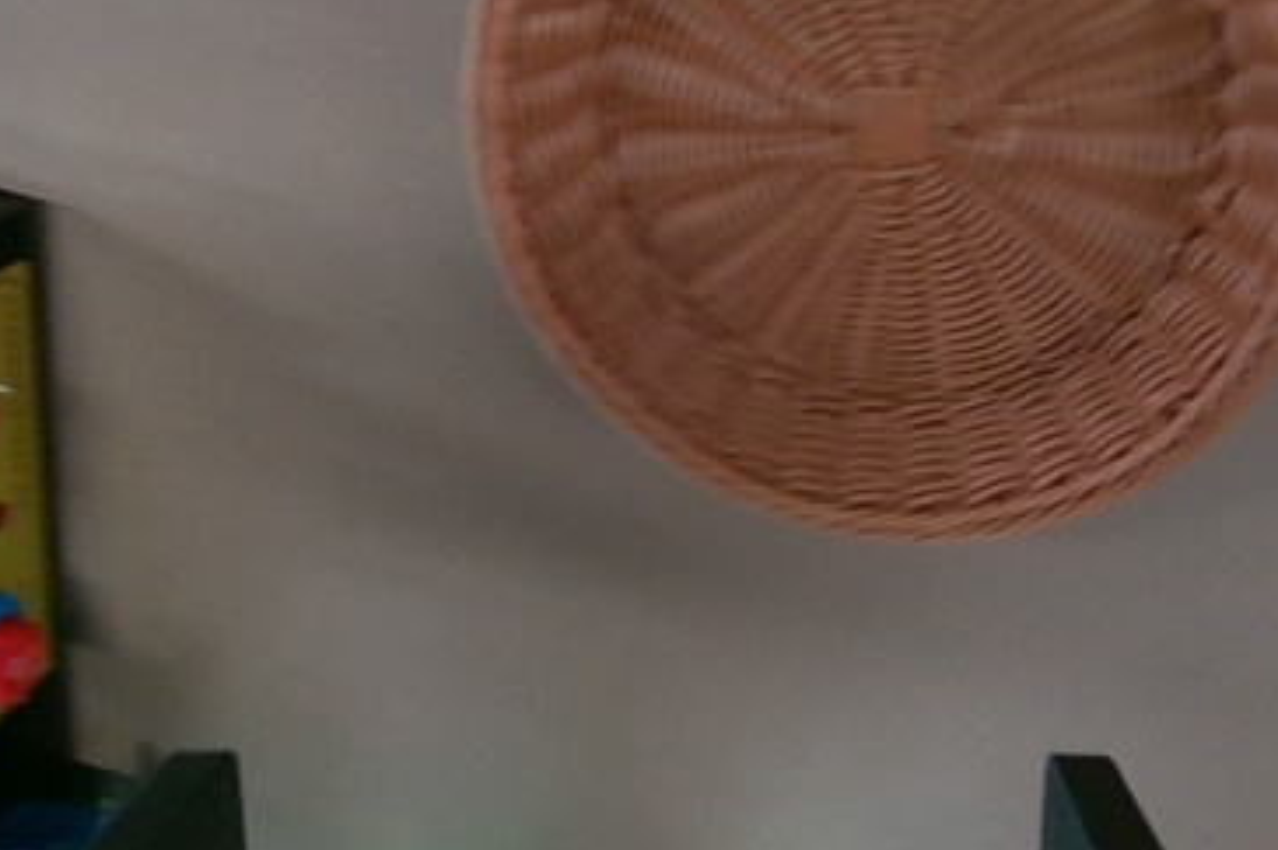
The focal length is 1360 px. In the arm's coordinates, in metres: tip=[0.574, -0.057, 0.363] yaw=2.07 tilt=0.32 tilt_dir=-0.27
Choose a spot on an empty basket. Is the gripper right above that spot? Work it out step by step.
Empty basket: pixel (919, 103)
Going straight down, the gripper lands at: (936, 113)
Offset right in the picture ~ -0.007 m
Offset up in the picture ~ 0.004 m
Picture right, in the arm's axes = (cos(yaw), sin(yaw)) = (cos(2.07), sin(2.07)) = (-0.479, 0.878)
Picture up, in the arm's axes = (-sin(yaw), cos(yaw)) = (-0.878, -0.479)
Move = offset right * picture right + offset up * picture up = -0.007 * (-0.479, 0.878) + 0.004 * (-0.878, -0.479) = (0.000, -0.008) m
Target = tip + move = (0.574, -0.057) + (0.000, -0.008) = (0.574, -0.065) m
Length of the move = sqrt(0.000**2 + (-0.008)**2) = 0.008 m
Lined up (within 0.02 m)? 0.008 < 0.02, so yes
